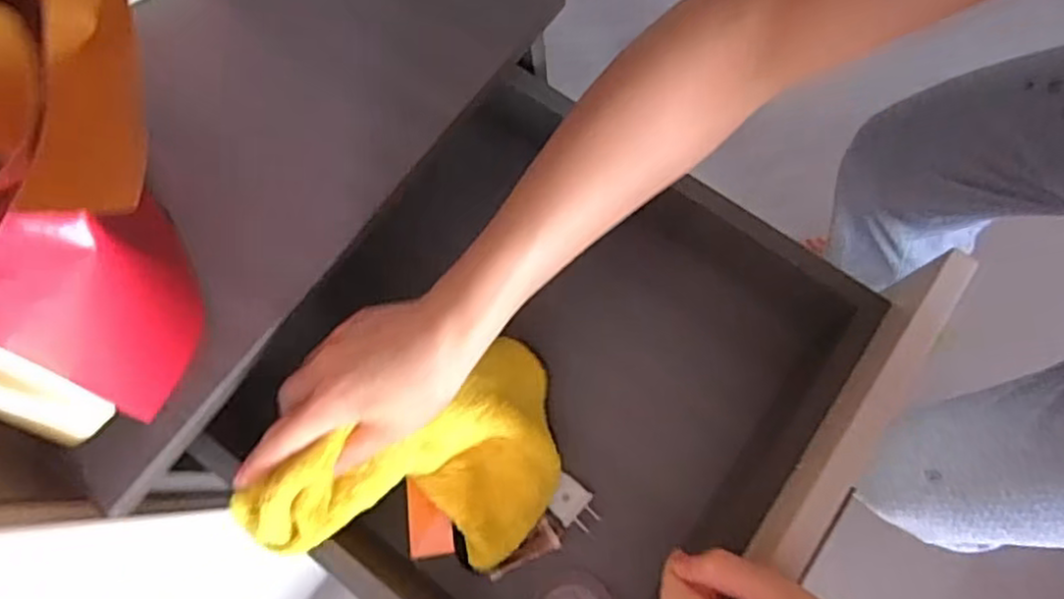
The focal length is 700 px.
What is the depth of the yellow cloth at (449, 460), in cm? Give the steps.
Opposite edges: (245, 532), (543, 364)
Real span ≈ 22.2 cm
Span in the image = √((543 − 245)² + (532 − 364)²) = 342 px
Depth = focal length × real span / span in the image = 700 × 22.2 / 342 = 45.4 cm
